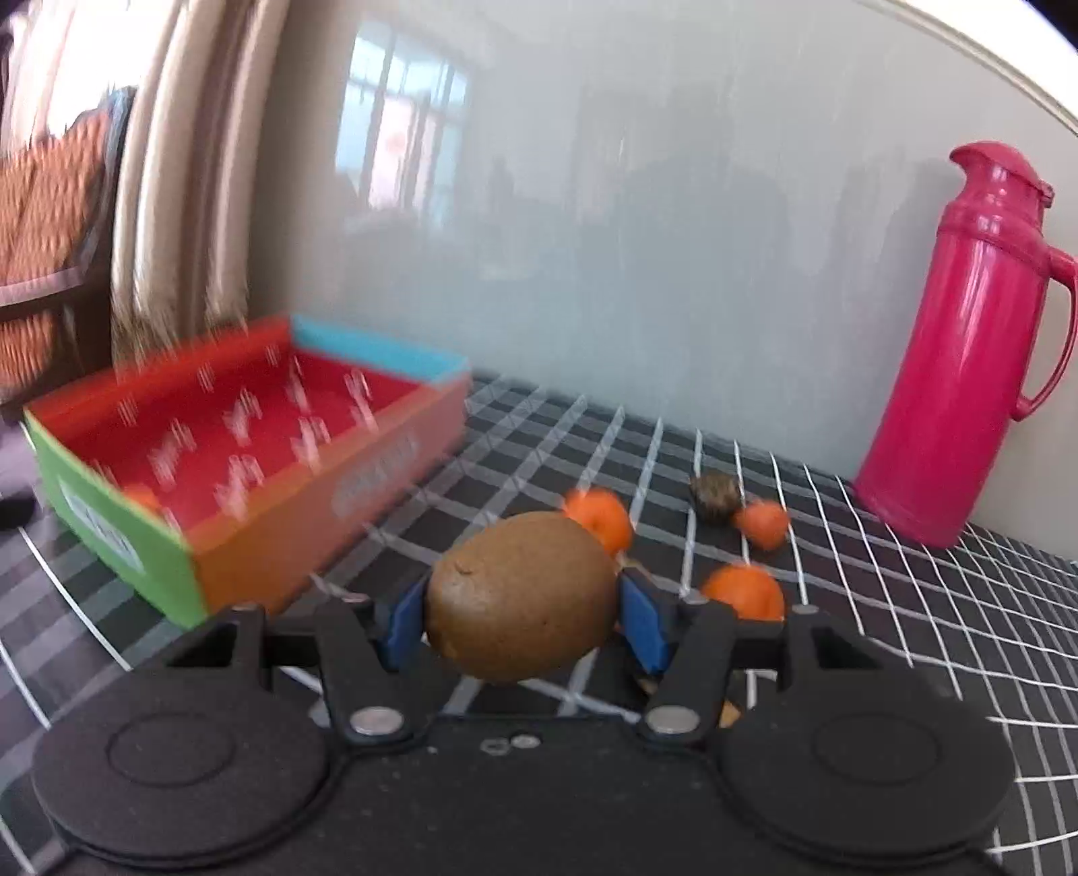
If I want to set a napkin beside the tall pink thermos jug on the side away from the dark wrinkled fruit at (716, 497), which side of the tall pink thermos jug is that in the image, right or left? right
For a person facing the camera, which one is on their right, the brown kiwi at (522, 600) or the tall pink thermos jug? the brown kiwi
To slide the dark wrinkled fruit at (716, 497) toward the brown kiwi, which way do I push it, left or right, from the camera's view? left
